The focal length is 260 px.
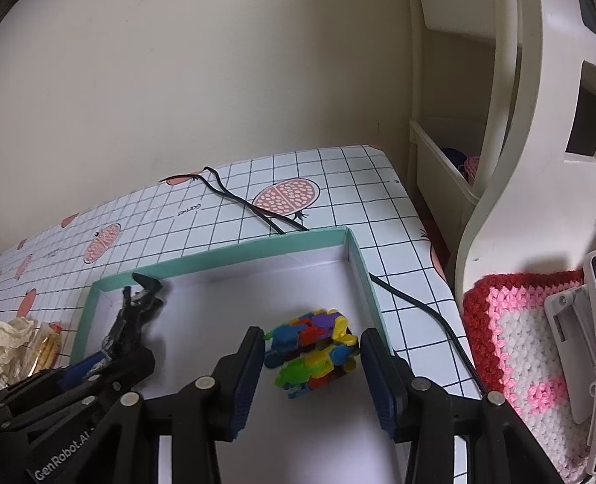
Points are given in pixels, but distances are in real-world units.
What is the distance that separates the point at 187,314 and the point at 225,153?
30.3 cm

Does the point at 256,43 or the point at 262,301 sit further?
the point at 256,43

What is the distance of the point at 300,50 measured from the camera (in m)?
0.29

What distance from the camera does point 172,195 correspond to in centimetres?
31.7

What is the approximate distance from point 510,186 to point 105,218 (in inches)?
18.14

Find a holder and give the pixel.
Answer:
(566,348)

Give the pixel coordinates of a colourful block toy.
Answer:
(310, 354)

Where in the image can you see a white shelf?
(509, 134)

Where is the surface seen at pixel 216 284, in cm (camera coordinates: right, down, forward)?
(-6.2, 3.2, 19.1)

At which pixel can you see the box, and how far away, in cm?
(227, 254), 18.1 cm

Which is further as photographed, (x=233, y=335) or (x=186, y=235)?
(x=186, y=235)

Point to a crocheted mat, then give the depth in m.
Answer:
[517,348], 0.125 m

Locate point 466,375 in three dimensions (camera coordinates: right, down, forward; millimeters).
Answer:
(101, 78, 118)

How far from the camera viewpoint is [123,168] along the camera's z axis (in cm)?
40.0

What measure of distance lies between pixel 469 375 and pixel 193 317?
190mm

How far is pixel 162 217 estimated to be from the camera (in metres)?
0.28

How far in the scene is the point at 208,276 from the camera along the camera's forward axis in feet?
0.62

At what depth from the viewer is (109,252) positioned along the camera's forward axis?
26.2 centimetres

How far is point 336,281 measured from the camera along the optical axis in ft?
0.58

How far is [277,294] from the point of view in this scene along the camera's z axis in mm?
178

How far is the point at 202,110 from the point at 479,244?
0.39 m

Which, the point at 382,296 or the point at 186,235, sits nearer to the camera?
the point at 382,296
